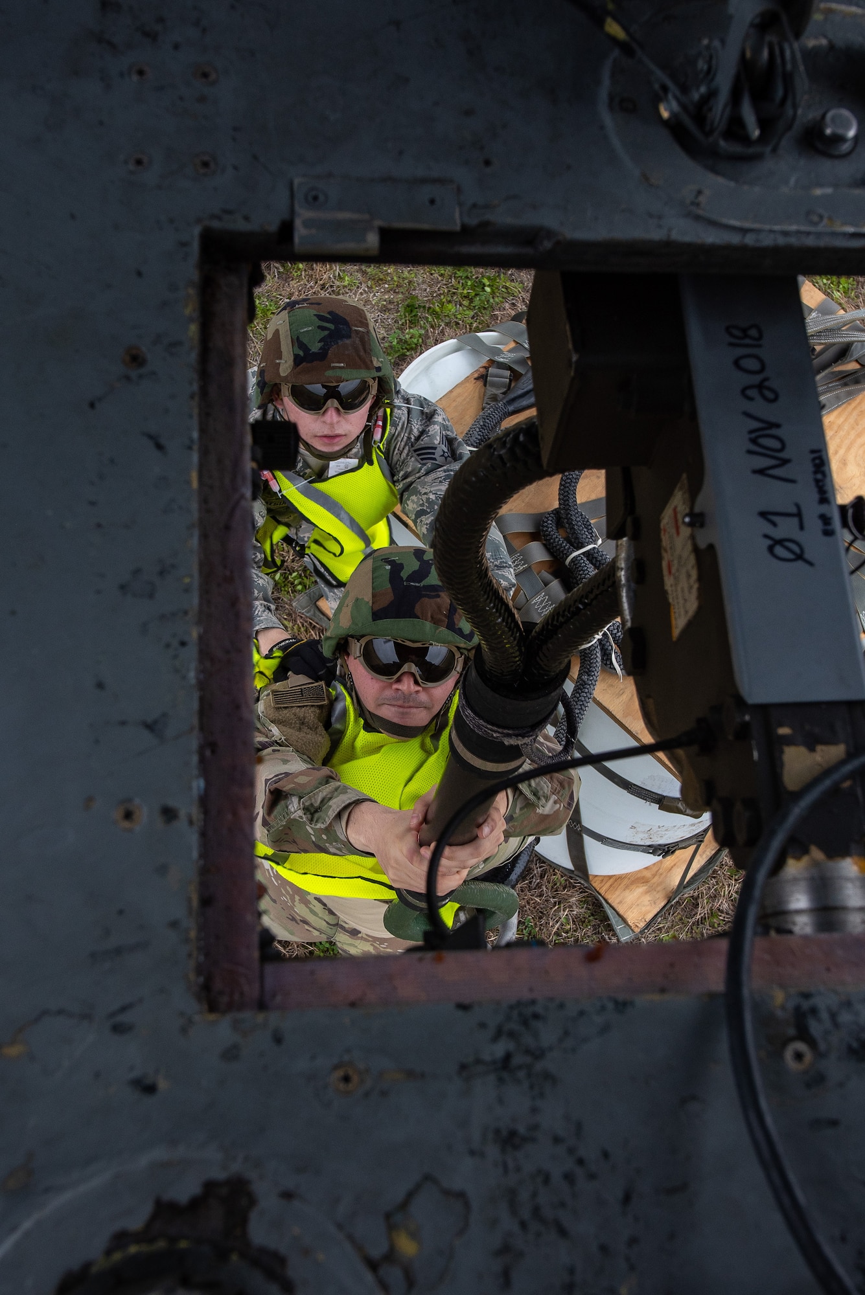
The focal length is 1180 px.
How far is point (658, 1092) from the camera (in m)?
0.978
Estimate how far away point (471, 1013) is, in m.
0.991
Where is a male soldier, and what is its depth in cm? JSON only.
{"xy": [372, 761], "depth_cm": 247.2}
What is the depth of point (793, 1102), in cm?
97.7
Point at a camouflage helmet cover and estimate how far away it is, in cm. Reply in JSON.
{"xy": [398, 603], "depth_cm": 229.7}
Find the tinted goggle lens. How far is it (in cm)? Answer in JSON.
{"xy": [409, 655], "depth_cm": 231.7}
